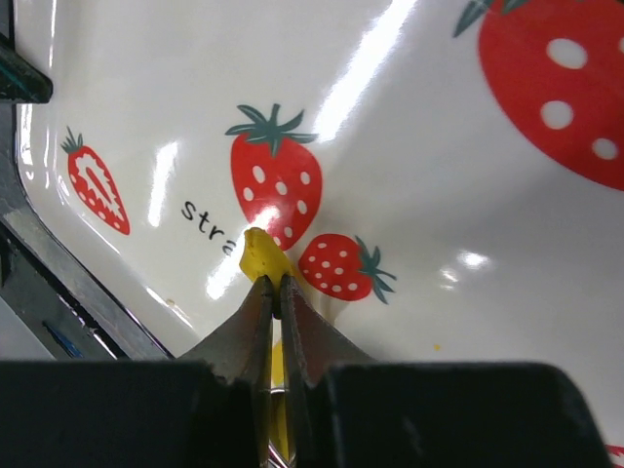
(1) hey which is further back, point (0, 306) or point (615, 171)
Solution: In terms of distance to the camera, between point (0, 306) and point (615, 171) the larger belongs to point (0, 306).
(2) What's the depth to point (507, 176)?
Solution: Seen from the camera, point (507, 176) lies at a depth of 13.1 centimeters.
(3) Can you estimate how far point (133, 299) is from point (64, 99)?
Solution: Between point (64, 99) and point (133, 299), the distance is 12.9 centimeters.
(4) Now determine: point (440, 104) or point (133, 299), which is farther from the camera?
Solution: Between point (133, 299) and point (440, 104), the one that lies farther from the camera is point (133, 299).
